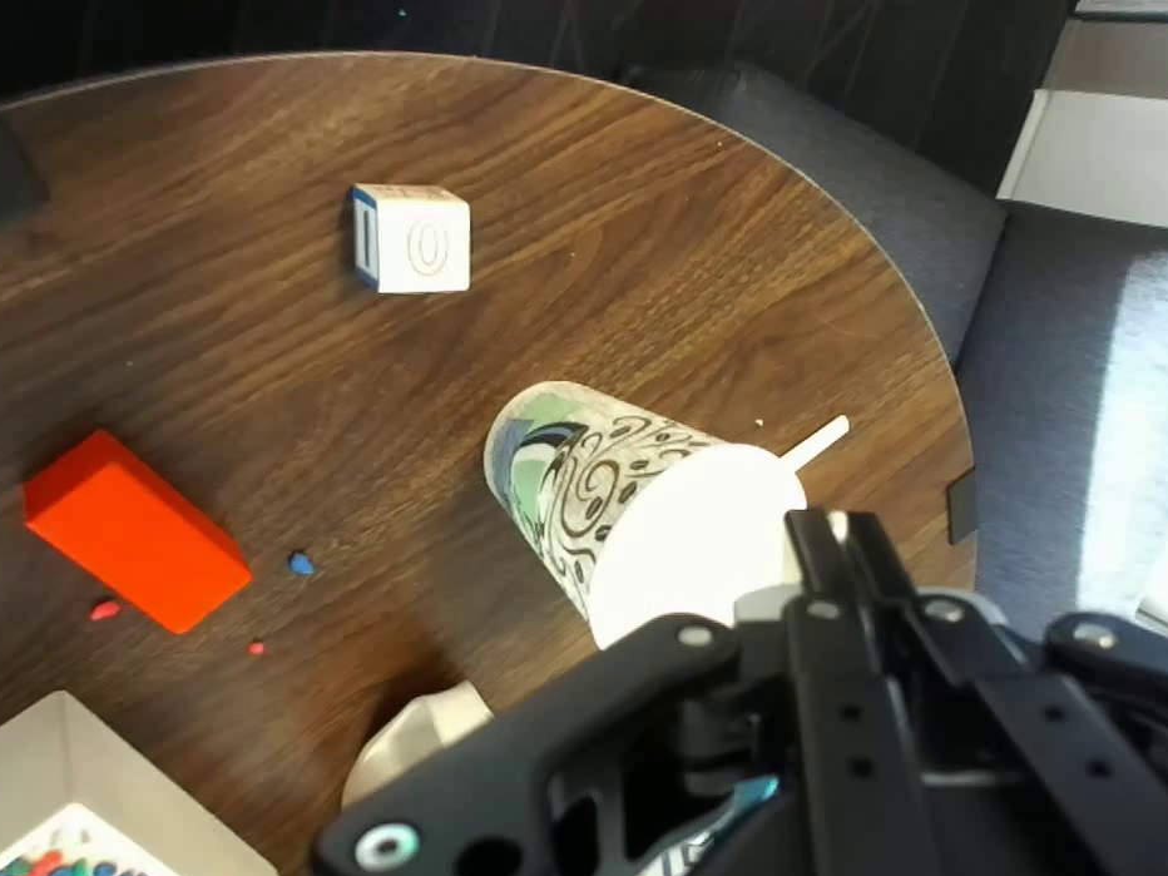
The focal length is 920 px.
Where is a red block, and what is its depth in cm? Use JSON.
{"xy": [135, 529], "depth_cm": 27.8}
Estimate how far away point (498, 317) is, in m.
0.360
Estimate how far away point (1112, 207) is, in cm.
181.3
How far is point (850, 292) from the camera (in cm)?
46.3
